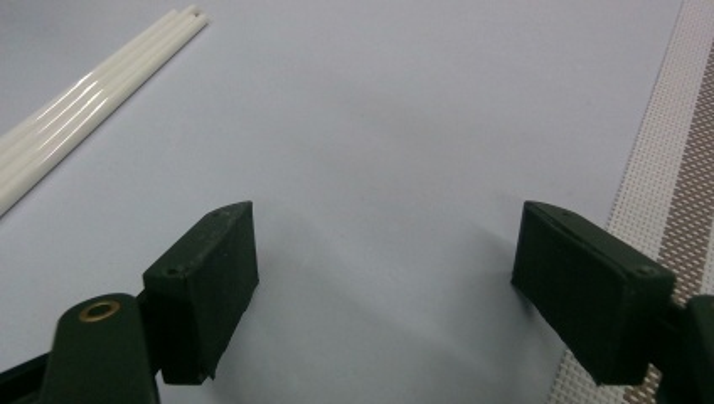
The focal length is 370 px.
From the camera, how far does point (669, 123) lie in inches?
5.02

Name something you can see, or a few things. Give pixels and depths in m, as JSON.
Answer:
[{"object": "chopsticks", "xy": [93, 101], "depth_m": 0.132}, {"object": "striped grey placemat", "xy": [672, 169], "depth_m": 0.118}]

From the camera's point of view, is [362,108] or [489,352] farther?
[362,108]

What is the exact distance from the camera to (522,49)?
0.484 ft

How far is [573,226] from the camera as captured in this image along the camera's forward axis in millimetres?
75

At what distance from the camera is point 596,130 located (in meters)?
0.13

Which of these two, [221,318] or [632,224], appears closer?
[221,318]

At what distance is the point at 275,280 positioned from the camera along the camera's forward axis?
4.01 inches

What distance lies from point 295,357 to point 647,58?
0.561 feet

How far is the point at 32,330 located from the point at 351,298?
84mm

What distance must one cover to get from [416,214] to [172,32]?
12.7 centimetres

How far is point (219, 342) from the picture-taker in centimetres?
7.2

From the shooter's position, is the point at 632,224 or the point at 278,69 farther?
the point at 278,69

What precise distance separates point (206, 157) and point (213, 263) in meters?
0.06

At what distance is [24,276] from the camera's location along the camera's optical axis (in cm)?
10.3

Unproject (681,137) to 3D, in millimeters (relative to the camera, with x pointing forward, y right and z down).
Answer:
(125, 112, -23)

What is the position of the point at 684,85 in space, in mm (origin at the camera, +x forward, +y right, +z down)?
(137, 124, -44)

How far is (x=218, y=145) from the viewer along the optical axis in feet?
0.41
